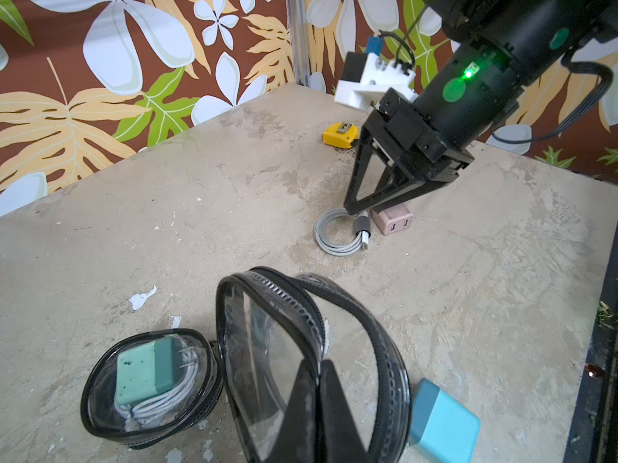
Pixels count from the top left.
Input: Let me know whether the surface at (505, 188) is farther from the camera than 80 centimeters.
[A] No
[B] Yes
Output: A
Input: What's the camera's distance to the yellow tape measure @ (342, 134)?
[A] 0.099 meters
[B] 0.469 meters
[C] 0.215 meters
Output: B
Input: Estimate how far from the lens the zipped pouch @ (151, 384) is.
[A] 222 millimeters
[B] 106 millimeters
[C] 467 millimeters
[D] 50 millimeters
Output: A
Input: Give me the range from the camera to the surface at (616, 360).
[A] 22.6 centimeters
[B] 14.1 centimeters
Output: A
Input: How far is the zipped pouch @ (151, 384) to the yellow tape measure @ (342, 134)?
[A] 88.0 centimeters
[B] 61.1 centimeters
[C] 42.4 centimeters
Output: C
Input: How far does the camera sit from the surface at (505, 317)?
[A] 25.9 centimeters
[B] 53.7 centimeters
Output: A
